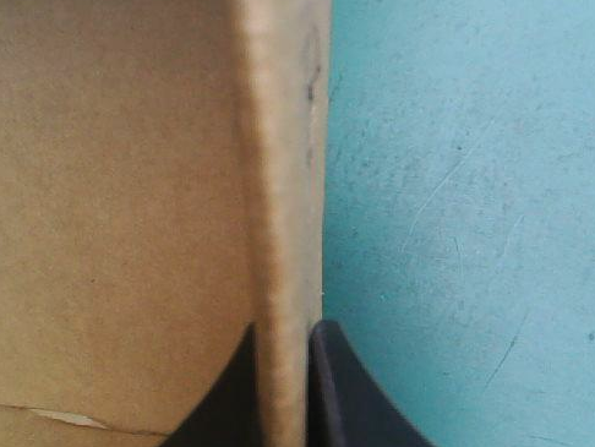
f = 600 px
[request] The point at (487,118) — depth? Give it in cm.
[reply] 33.6 cm
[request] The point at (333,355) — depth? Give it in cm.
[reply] 10.3 cm
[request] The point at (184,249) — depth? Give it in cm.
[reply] 19.3 cm
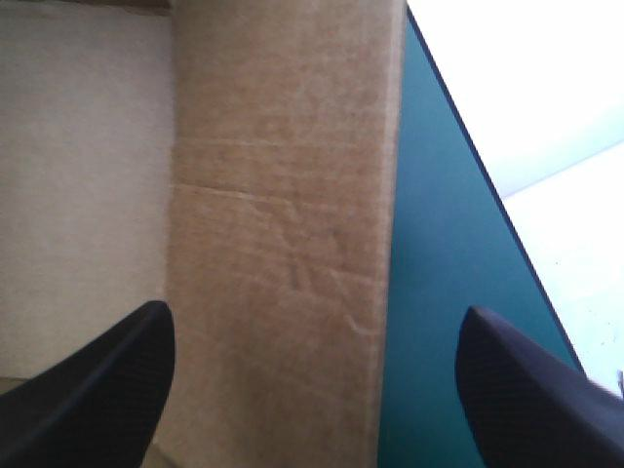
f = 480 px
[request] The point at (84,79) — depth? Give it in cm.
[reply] 22.2 cm
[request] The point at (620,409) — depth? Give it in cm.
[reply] 7.6 cm
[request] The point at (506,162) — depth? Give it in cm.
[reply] 22.3 cm
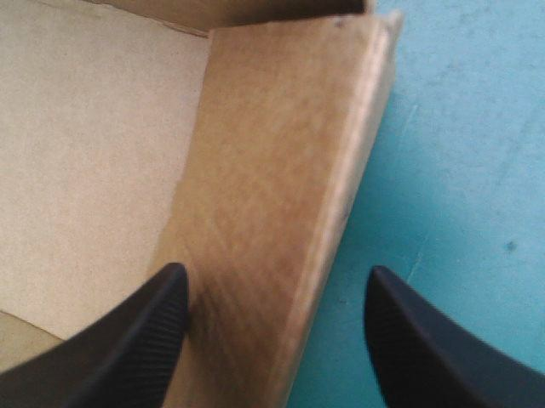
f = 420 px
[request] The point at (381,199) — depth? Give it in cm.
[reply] 18.1 cm
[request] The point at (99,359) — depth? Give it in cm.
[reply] 7.3 cm
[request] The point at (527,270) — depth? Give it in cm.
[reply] 16.9 cm
